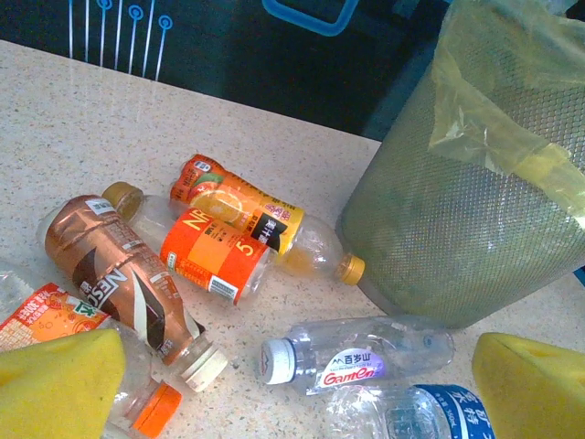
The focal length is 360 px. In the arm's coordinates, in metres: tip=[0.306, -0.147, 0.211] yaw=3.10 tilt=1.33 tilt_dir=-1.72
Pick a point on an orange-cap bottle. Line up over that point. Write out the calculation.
Orange-cap bottle: at (137, 402)
Going straight down, the gripper lands: below the picture
Offset right in the picture ≈ -0.032 m
Offset up in the picture ≈ 0.038 m
Picture right, in the arm's axes = (cos(yaw), sin(yaw)) = (cos(3.10), sin(3.10)) = (-0.999, 0.042)
Picture up, in the arm's axes = (-sin(yaw), cos(yaw)) = (-0.042, -0.999)
Move = offset right × picture right + offset up × picture up = -0.032 × (-0.999, 0.042) + 0.038 × (-0.042, -0.999) = (0.030, -0.039) m
Goal = tip + move = (0.306, -0.147) + (0.030, -0.039) = (0.336, -0.186) m
Length of the move = √(0.030² + (-0.039)²) = 0.049 m
Lined up to begin with (within 0.02 m)? 0.049 ≥ 0.02, so no
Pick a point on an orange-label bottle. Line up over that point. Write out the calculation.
Orange-label bottle: at (214, 256)
Going straight down, the gripper lands: below the picture
Offset right in the picture ≈ -0.010 m
Offset up in the picture ≈ 0.144 m
Picture right, in the arm's axes = (cos(yaw), sin(yaw)) = (cos(3.10), sin(3.10)) = (-0.999, 0.042)
Picture up, in the arm's axes = (-sin(yaw), cos(yaw)) = (-0.042, -0.999)
Move = offset right × picture right + offset up × picture up = -0.010 × (-0.999, 0.042) + 0.144 × (-0.042, -0.999) = (0.004, -0.144) m
Goal = tip + move = (0.306, -0.147) + (0.004, -0.144) = (0.310, -0.291) m
Length of the move = √(0.004² + (-0.144)²) = 0.144 m
Lined up to begin with (within 0.02 m)? 0.144 ≥ 0.02, so no
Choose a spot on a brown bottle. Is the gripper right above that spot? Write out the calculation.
Brown bottle: at (128, 283)
Going straight down, the gripper lands: below the picture
Offset right in the picture ≈ -0.062 m
Offset up in the picture ≈ 0.102 m
Picture right, in the arm's axes = (cos(yaw), sin(yaw)) = (cos(3.10), sin(3.10)) = (-0.999, 0.042)
Picture up, in the arm's axes = (-sin(yaw), cos(yaw)) = (-0.042, -0.999)
Move = offset right × picture right + offset up × picture up = -0.062 × (-0.999, 0.042) + 0.102 × (-0.042, -0.999) = (0.058, -0.105) m
Goal = tip + move = (0.306, -0.147) + (0.058, -0.105) = (0.364, -0.252) m
Length of the move = √(0.058² + (-0.105)²) = 0.120 m
Lined up (within 0.02 m)? 0.120 ≥ 0.02, so no
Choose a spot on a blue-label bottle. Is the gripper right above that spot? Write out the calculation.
Blue-label bottle: at (430, 412)
Going straight down, the gripper lands: below the picture
Offset right in the picture ≈ 0.174 m
Offset up in the picture ≈ 0.056 m
Picture right, in the arm's axes = (cos(yaw), sin(yaw)) = (cos(3.10), sin(3.10)) = (-0.999, 0.042)
Picture up, in the arm's axes = (-sin(yaw), cos(yaw)) = (-0.042, -0.999)
Move = offset right × picture right + offset up × picture up = 0.174 × (-0.999, 0.042) + 0.056 × (-0.042, -0.999) = (-0.176, -0.049) m
Goal = tip + move = (0.306, -0.147) + (-0.176, -0.049) = (0.130, -0.196) m
Length of the move = √((-0.176)² + (-0.049)²) = 0.183 m
Lined up (within 0.02 m)? 0.183 ≥ 0.02, so no
